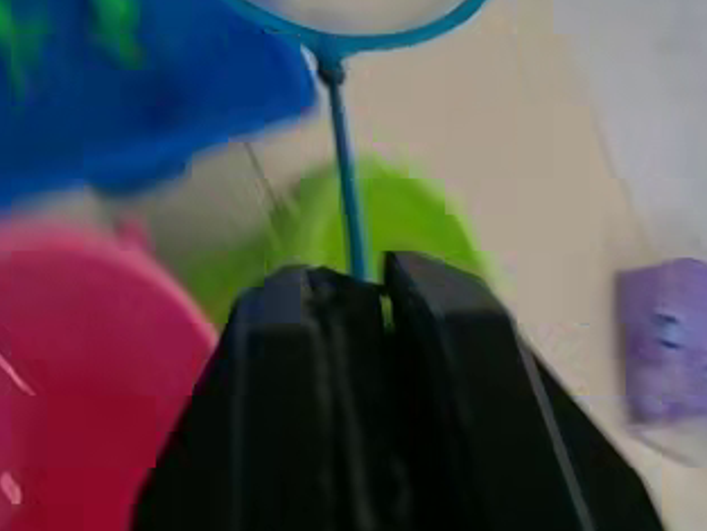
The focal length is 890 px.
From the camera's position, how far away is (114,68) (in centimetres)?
35.5

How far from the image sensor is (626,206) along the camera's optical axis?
0.769 metres

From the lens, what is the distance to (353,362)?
0.074m

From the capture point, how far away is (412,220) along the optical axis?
1.136 feet

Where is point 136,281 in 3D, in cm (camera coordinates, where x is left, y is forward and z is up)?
(5.9, 23.7, -0.4)

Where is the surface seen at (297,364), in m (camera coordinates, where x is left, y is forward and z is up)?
(0.004, 0.068, -0.007)

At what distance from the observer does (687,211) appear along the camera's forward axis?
2.420ft

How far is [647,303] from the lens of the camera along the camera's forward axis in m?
0.658

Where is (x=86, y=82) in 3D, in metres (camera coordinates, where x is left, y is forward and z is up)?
(0.106, 0.343, 0.073)

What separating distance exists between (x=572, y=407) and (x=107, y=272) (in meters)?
0.182

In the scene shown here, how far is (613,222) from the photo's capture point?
746mm

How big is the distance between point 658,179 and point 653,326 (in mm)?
152

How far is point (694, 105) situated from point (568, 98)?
0.321ft

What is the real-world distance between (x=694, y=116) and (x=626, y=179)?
3.00 inches

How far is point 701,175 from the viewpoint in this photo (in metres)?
0.725

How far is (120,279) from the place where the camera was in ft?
0.773
